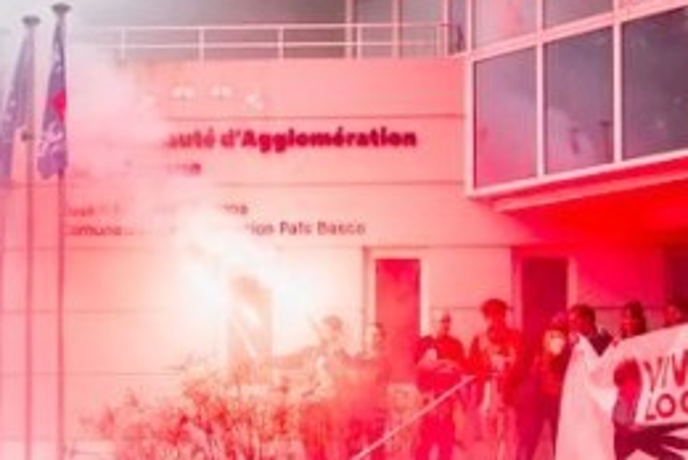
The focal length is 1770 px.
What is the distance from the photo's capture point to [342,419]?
1584 cm

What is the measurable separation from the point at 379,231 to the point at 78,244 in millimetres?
3472

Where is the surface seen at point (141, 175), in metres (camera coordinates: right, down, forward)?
(-2.27, -0.60, 20.19)

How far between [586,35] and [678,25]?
4.43 feet

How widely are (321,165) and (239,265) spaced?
1.48m

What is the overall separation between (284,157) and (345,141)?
71cm

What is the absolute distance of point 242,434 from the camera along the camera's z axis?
51.5 ft

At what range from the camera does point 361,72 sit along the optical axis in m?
19.8

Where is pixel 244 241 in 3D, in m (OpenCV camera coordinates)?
(-1.11, 0.14, 20.03)

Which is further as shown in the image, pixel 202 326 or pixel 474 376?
pixel 202 326

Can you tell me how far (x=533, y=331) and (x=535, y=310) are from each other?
60cm

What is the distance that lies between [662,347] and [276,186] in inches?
289

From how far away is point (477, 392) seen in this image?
16339mm

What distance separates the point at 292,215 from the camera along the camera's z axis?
783 inches

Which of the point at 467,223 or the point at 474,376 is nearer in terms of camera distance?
the point at 474,376

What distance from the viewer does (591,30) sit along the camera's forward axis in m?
18.0

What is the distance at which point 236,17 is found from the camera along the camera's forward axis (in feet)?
78.2

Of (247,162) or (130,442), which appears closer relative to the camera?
(130,442)

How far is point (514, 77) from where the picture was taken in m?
19.1

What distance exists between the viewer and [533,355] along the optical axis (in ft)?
50.5

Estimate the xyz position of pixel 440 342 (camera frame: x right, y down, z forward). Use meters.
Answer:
(0.90, 1.05, 16.46)
